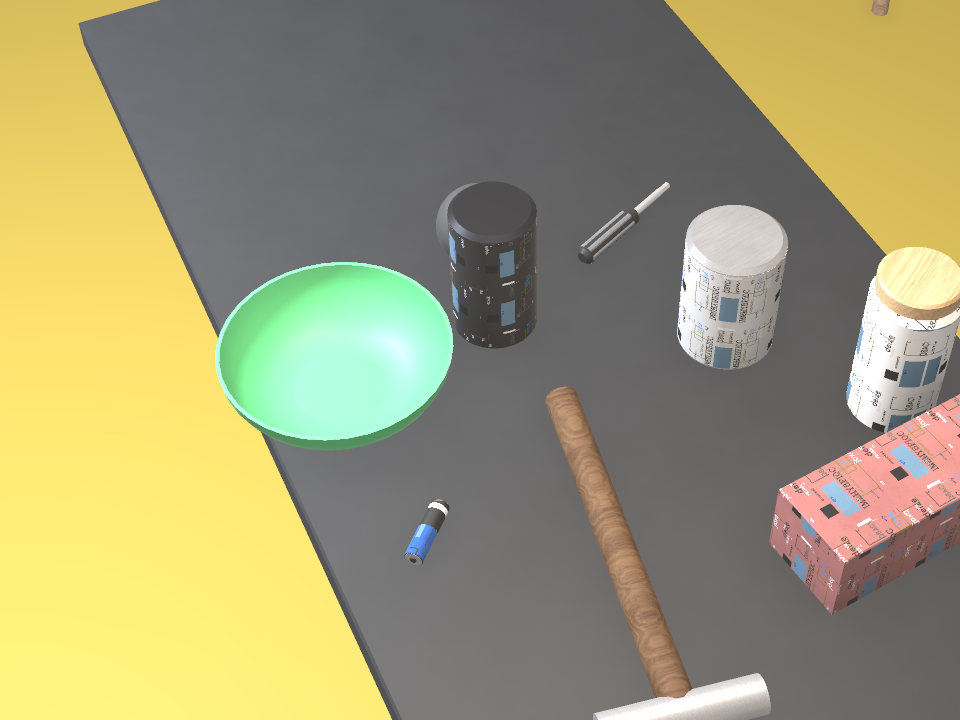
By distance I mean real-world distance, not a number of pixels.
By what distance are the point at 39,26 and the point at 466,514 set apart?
200.1 centimetres

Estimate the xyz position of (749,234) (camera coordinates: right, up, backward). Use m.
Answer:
(0.196, 0.091, -1.179)

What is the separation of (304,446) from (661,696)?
31.0 centimetres

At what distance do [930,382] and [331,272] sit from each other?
45.7cm

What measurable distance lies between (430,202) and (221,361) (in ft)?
0.870

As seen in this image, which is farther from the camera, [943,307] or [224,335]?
[224,335]

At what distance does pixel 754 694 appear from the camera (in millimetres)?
1026

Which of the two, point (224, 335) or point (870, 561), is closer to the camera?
point (870, 561)

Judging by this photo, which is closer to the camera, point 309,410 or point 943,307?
point 943,307

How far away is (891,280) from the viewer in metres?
1.104

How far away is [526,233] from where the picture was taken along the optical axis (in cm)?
117.7

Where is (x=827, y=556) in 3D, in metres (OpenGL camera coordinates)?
(0.228, -0.129, -1.062)

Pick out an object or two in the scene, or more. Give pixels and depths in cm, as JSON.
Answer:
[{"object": "hammer", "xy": [641, 593], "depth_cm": 107.8}, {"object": "screwdriver", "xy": [615, 229], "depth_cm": 132.1}]

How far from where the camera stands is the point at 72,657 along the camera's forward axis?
201.2 centimetres

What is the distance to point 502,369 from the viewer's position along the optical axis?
4.085ft

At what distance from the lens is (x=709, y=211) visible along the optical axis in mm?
1196

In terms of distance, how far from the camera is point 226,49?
1.516 m

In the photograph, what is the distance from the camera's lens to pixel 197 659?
200.5cm
